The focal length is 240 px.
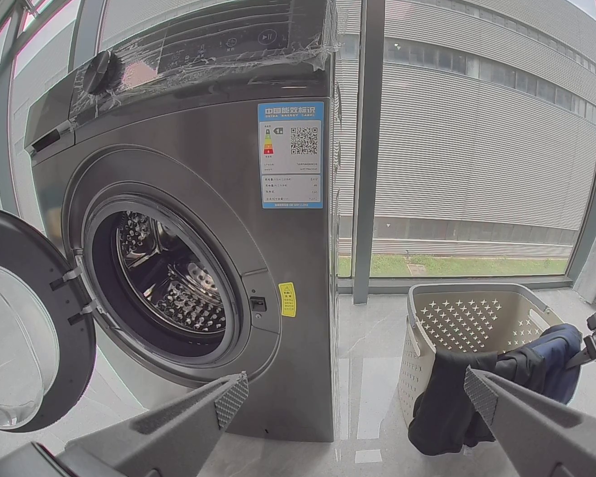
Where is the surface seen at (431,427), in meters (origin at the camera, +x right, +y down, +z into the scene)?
(0.230, 0.353, 0.304)

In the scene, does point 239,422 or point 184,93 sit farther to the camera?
point 239,422

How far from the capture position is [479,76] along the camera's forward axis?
670mm

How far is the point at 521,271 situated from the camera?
96.5 centimetres

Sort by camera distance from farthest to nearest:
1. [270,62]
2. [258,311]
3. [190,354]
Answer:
[190,354]
[258,311]
[270,62]

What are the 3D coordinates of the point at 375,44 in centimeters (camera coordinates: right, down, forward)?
(22.6, -67.8, 65.1)

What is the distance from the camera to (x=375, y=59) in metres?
0.67

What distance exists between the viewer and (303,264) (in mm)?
278

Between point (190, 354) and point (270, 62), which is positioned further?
point (190, 354)

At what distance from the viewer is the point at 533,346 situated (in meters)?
0.29

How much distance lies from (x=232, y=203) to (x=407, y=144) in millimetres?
855

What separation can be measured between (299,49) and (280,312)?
0.30 metres

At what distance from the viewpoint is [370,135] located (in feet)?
2.52

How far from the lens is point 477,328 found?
1.706 ft

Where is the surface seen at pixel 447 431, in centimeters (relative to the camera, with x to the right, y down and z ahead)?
(25.8, 35.8, 28.8)

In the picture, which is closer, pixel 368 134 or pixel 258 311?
pixel 258 311

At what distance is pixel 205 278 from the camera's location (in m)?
0.63

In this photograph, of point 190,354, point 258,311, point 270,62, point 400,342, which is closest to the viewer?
point 270,62

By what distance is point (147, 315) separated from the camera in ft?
1.54

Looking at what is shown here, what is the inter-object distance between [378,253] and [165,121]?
3.280 feet

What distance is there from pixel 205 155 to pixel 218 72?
0.286ft

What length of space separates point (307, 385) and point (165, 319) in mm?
342

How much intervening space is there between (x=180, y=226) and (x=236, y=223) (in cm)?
8.2
